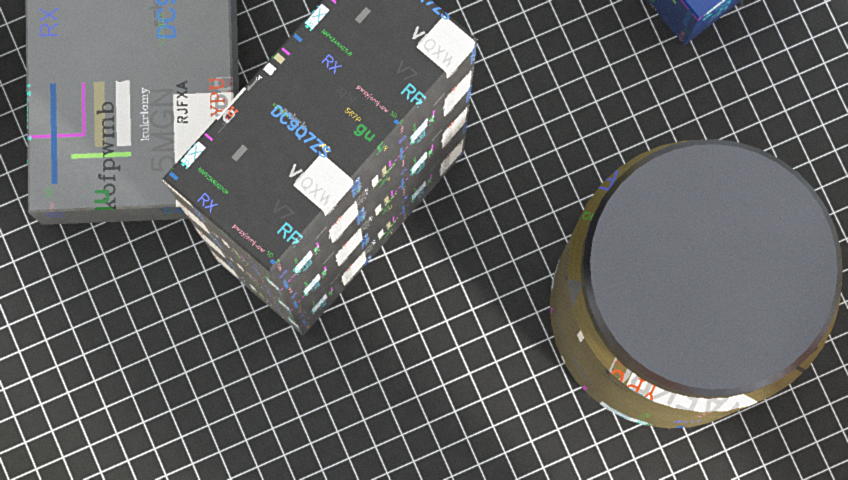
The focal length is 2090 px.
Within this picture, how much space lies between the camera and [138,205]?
734 mm

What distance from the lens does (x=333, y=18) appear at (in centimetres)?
59.4

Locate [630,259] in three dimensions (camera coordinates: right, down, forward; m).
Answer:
(0.064, 0.006, 0.644)

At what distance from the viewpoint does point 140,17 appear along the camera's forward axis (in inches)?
29.27

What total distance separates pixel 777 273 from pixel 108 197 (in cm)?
23.8

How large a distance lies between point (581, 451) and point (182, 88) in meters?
0.19

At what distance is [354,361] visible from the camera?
75.5 centimetres

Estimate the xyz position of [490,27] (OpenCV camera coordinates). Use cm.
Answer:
(2.5, -7.8, 77.3)

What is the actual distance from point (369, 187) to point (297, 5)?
167 millimetres

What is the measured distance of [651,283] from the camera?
643 mm

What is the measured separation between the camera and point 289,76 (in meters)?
0.59

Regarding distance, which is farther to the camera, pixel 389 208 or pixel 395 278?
pixel 395 278

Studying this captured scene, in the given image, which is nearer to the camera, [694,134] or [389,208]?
[389,208]

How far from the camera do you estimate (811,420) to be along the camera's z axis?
2.468 ft

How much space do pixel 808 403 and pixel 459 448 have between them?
0.415ft

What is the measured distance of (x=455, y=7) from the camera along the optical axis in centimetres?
77.4
